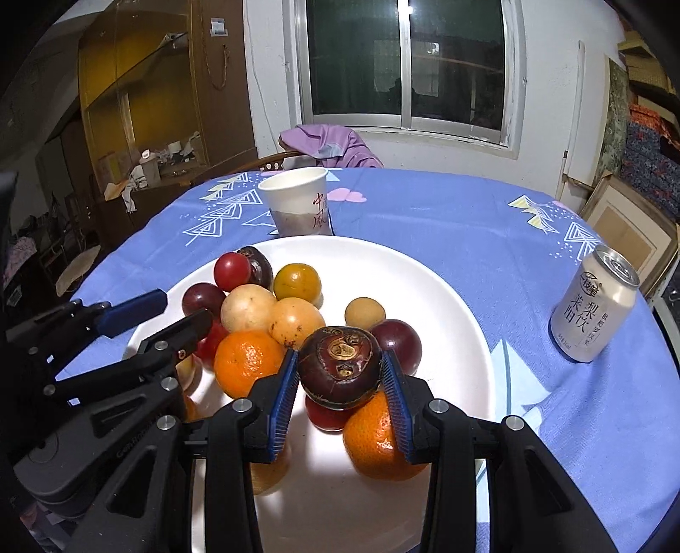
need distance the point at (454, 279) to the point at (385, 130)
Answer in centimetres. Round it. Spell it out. one hundred twenty centimetres
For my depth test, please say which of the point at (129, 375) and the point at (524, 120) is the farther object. the point at (524, 120)
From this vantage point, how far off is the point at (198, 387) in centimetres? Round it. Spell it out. sixteen centimetres
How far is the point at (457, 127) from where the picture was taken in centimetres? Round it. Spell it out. one hundred six centimetres
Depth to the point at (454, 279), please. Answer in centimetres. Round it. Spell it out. twenty-four centimetres
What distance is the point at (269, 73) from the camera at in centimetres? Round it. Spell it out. ninety-six centimetres
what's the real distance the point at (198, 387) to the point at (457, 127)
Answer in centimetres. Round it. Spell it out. one hundred forty-six centimetres
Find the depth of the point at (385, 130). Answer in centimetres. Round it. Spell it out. one hundred fourteen centimetres
